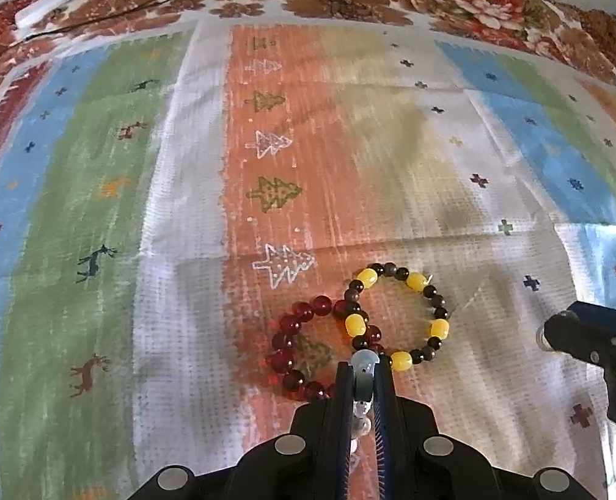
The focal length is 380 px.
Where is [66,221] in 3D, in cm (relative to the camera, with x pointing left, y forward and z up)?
(20.5, 26.9, 2.8)

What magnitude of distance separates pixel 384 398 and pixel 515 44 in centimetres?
80.0

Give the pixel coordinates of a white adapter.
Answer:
(41, 7)

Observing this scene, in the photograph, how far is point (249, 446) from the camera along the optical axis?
0.619 feet

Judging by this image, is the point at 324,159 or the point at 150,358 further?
the point at 324,159

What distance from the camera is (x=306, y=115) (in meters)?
0.366

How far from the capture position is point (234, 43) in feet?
1.478

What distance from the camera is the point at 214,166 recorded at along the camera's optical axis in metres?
0.316

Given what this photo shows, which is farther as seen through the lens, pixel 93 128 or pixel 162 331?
pixel 93 128

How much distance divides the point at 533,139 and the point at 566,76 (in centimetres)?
36.9

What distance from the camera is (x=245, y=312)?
0.789 ft

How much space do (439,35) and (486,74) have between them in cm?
13.7

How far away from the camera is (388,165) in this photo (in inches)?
12.95

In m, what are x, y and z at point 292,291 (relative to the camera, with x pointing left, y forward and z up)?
(0.011, 0.252, -0.028)

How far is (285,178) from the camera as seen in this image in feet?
1.024

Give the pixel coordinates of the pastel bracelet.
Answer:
(363,361)

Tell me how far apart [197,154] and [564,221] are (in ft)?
1.165

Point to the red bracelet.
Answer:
[288,352]

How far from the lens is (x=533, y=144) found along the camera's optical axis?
15.00 inches

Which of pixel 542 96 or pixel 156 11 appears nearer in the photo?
pixel 542 96

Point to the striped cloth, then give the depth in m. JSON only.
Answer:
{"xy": [110, 184], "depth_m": 0.295}
